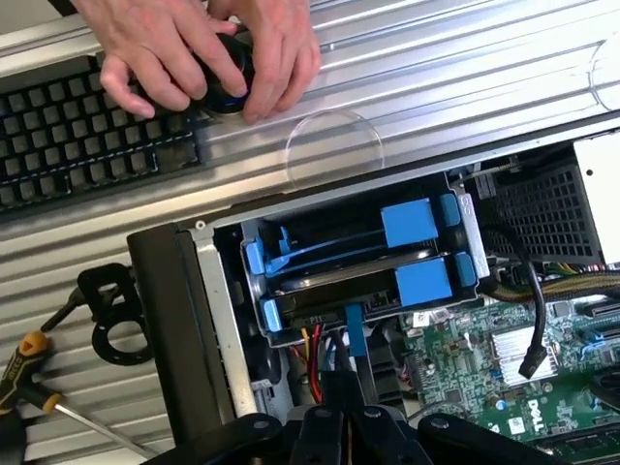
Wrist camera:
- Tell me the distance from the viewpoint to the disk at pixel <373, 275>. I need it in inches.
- It's 8.1 in away.
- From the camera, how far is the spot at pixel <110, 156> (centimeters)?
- Close to 34.4 cm.
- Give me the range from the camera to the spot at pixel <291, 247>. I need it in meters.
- I'd say 0.236 m.
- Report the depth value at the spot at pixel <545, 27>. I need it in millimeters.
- 357 mm.
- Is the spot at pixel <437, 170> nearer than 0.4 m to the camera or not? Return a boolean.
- true
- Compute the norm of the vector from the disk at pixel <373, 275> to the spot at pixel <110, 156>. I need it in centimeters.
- Looks like 27.2 cm.
